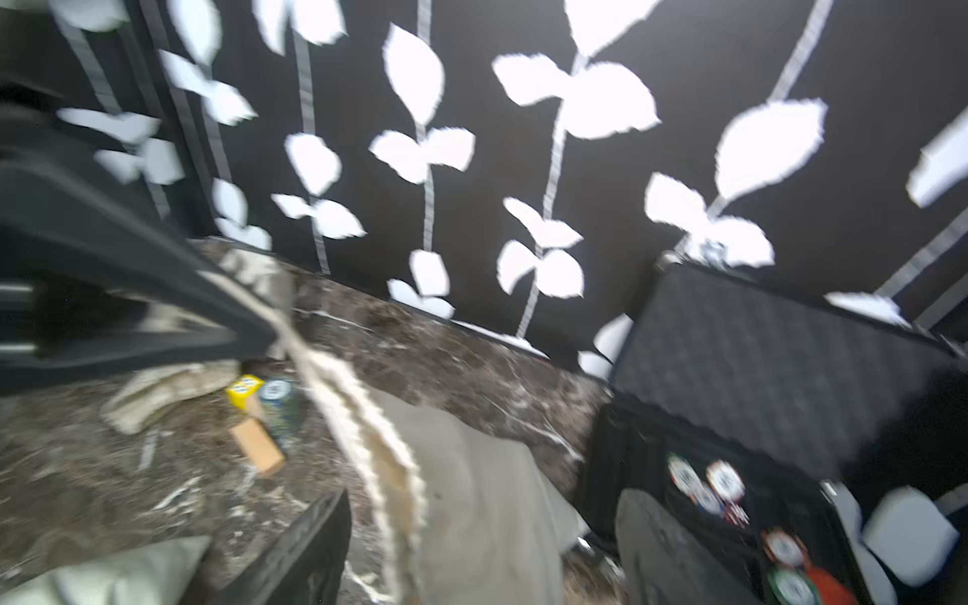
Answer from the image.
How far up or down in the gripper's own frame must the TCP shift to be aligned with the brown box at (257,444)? Go 221 mm down.
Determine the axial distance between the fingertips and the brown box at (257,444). Roughly 227 mm ahead of the tips.
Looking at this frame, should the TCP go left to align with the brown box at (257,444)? Yes
